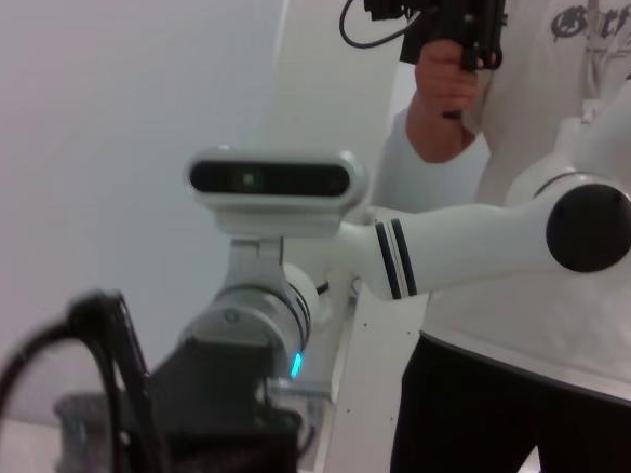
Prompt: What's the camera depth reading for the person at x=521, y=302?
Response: 80.9 centimetres

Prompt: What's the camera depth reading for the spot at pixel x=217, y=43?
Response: 72.3 centimetres

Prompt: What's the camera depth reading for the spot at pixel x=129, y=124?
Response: 71.5 centimetres

